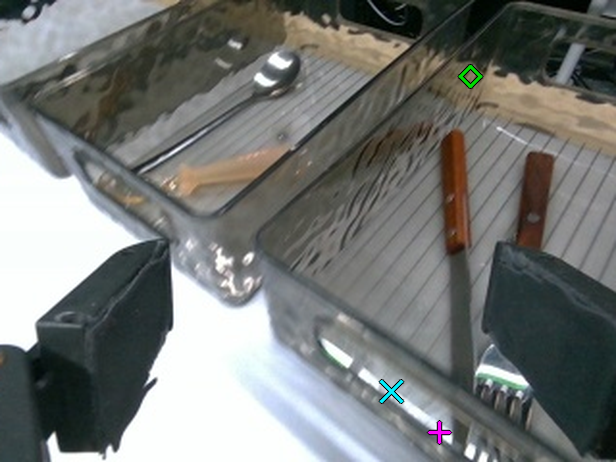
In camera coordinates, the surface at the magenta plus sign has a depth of 15.1 cm.
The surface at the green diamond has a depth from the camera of 28.5 cm.
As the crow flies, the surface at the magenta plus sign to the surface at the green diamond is 22.9 cm.
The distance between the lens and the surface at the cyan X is 15.8 cm.
